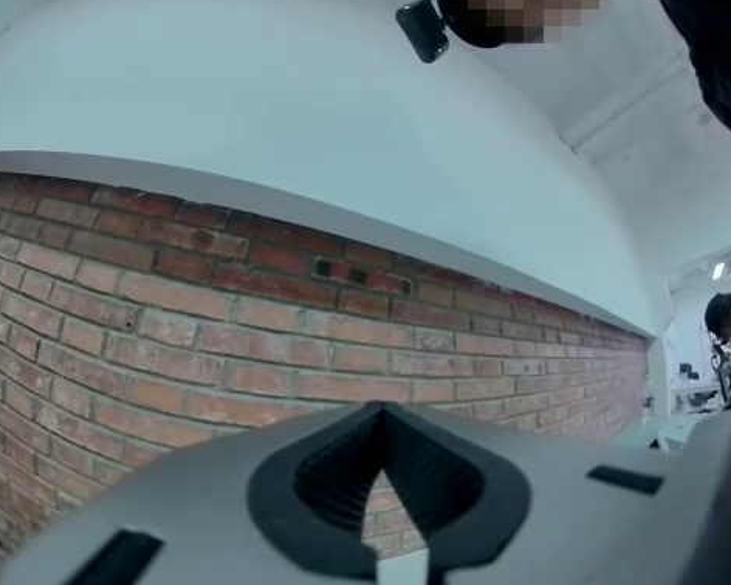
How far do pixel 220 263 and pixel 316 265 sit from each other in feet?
0.607

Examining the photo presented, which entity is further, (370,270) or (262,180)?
(370,270)

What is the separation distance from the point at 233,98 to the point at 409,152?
1.230ft

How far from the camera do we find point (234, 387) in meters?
0.364

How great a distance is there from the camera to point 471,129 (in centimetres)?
61.0

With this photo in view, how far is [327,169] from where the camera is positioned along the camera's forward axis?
1.208 feet

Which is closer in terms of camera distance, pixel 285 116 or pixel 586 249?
pixel 285 116

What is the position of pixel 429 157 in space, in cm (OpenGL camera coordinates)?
(14.4, 31.2, -47.9)

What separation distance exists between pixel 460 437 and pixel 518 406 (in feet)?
2.315

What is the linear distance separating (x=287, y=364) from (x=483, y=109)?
1.104 m

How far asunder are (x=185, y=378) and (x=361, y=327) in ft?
1.107

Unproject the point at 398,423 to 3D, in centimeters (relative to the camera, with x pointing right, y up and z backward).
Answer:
(1.3, -5.6, -9.1)

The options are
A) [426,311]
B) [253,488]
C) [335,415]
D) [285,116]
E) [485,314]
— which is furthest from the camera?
[485,314]

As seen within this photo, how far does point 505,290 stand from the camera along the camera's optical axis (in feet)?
2.162

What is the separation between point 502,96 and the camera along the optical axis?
0.908m

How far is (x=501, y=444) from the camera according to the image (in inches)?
2.49

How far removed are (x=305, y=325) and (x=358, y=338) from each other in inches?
4.17

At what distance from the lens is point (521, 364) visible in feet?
2.000

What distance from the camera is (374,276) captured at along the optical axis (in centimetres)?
51.0

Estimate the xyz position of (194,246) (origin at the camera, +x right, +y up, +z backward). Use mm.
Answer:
(-328, 85, -394)

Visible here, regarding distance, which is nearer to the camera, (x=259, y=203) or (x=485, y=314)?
(x=259, y=203)

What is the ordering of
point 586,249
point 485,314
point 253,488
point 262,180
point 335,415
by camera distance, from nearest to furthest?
point 253,488 → point 335,415 → point 262,180 → point 485,314 → point 586,249

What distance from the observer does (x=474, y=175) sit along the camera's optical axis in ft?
1.727
